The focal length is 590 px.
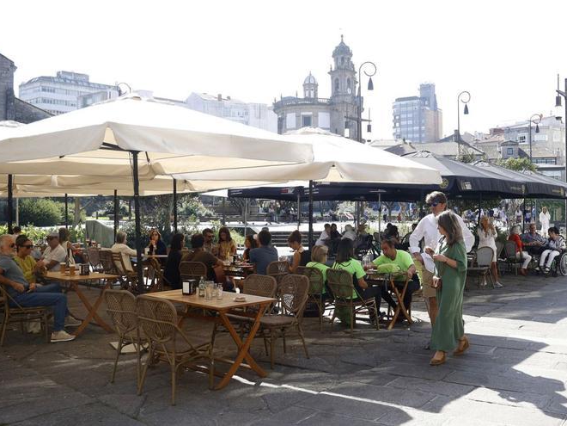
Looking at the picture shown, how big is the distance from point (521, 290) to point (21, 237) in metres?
8.45

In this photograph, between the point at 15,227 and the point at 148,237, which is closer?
the point at 15,227

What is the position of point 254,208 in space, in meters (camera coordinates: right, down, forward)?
(-2.41, -0.36, 49.29)

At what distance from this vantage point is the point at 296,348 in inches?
243

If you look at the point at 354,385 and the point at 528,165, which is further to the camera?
the point at 528,165

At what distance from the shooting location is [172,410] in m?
4.22

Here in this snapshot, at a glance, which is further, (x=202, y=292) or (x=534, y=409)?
(x=202, y=292)

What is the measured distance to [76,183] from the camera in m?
10.4

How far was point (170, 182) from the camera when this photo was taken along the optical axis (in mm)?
11353

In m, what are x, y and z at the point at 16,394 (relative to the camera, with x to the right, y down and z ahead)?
(-2.09, 1.42, 4.59)

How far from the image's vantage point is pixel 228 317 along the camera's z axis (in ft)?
18.4

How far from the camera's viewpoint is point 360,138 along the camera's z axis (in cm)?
1964

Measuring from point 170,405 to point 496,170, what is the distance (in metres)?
10.5

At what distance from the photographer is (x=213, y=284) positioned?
5275 mm

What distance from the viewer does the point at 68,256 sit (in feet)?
30.3

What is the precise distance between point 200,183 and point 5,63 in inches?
1416

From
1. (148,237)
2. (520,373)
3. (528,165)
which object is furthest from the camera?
(528,165)

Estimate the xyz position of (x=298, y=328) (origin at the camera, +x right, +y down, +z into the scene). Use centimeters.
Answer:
(15, 112, 574)

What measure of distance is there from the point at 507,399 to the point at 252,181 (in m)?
5.62

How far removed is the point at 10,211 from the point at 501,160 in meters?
35.9

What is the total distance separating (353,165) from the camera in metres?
7.08

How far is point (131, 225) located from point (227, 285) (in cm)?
1200

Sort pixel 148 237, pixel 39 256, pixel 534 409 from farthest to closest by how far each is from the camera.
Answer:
pixel 148 237 > pixel 39 256 > pixel 534 409
